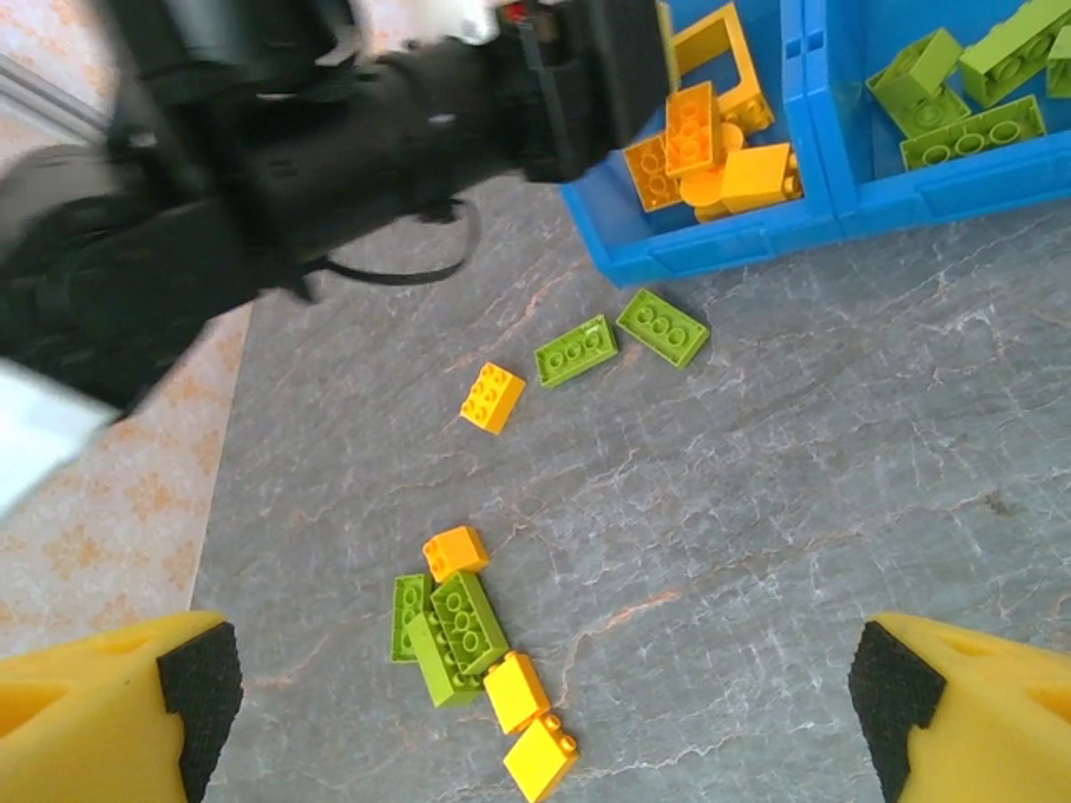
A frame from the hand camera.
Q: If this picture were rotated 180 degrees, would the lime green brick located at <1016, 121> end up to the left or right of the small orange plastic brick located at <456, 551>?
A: left
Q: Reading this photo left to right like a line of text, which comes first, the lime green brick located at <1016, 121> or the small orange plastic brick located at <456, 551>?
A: the small orange plastic brick
